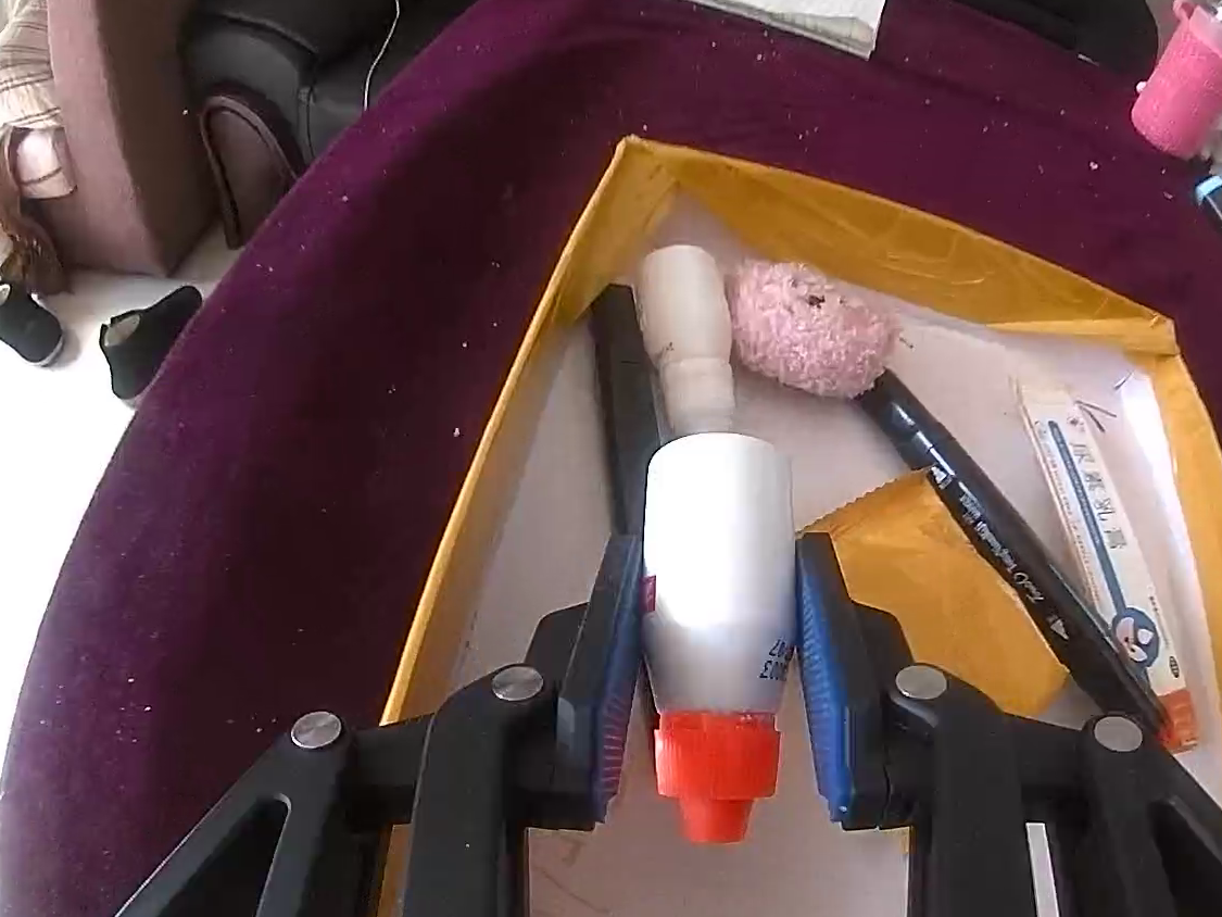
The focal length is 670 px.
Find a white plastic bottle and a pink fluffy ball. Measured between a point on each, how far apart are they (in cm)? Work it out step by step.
White plastic bottle: at (682, 329), depth: about 17.8 cm
Pink fluffy ball: at (813, 329), depth: about 18.1 cm
Gap across the image: about 3.6 cm
Depth gap = 18.1 - 17.8 = 0.3 cm
Total distance = sqrt(gap across the image^2 + depth gap^2) = sqrt(3.6^2 + 0.3^2) = 3.6 cm
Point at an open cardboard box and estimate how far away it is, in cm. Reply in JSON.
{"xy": [536, 329], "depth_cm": 14.3}
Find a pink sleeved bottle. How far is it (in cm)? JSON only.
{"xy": [1193, 85], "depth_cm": 42.1}
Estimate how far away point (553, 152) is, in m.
0.249
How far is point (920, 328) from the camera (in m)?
0.225
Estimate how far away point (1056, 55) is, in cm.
54.7
